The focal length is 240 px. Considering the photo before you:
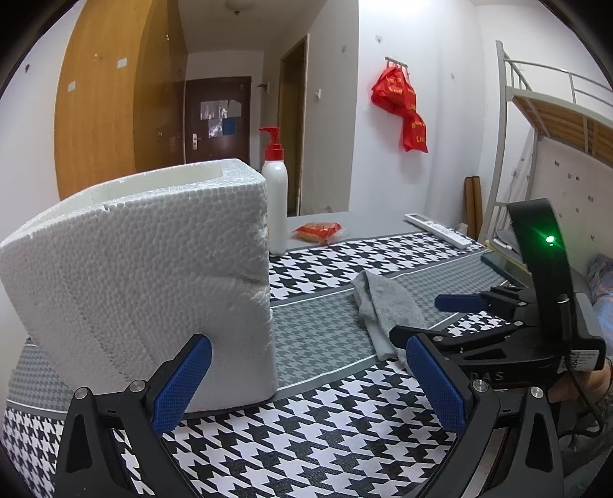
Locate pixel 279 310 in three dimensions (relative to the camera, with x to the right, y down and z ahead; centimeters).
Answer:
(-3.3, 5.1, 26.3)

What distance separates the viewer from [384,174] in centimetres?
144.9

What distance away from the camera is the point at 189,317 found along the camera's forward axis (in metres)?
0.097

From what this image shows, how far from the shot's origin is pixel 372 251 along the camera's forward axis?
401mm

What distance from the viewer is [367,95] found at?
3.715 ft

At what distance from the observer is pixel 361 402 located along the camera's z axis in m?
0.166

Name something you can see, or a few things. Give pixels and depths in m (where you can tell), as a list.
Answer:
- sock (383, 303): 0.240 m
- white foam box (153, 268): 0.080 m
- bunk bed (556, 115)

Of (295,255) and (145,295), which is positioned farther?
(295,255)

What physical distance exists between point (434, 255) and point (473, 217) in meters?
2.159

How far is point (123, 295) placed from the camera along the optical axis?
0.079 m

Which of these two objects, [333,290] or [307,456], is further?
[333,290]

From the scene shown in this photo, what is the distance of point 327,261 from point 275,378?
237 mm

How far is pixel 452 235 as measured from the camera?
0.462m

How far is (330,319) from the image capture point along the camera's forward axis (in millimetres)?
255

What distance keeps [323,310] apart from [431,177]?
1.837 m

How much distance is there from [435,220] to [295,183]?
159.4cm

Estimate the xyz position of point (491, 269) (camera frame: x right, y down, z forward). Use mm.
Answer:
(366, 6, 366)
